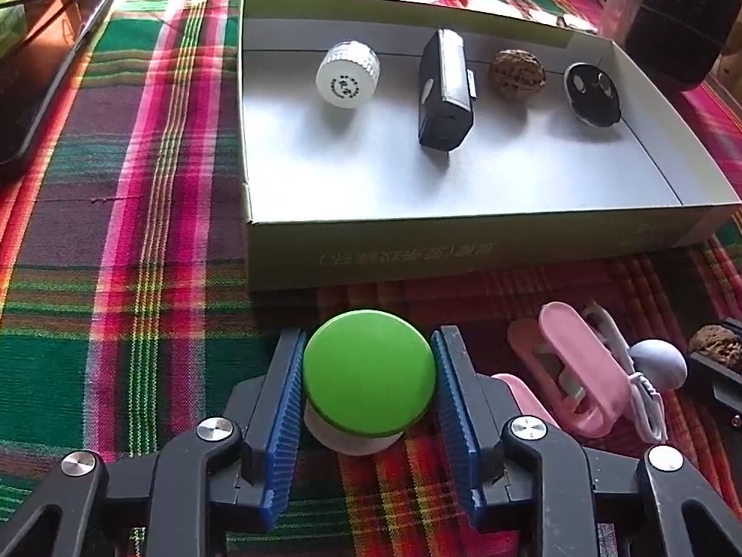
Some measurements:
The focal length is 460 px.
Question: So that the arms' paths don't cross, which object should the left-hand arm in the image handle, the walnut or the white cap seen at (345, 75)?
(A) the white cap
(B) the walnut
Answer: (A) the white cap

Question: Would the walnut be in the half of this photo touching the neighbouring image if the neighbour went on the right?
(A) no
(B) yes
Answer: (B) yes

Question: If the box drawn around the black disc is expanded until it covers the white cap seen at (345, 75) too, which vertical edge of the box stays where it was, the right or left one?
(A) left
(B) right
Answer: (B) right

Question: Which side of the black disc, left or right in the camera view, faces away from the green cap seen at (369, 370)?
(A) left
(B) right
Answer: (B) right

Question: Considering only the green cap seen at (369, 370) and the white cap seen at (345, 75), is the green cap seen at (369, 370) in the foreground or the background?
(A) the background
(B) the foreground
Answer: (B) the foreground

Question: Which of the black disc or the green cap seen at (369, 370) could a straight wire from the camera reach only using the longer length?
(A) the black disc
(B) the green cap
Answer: (A) the black disc

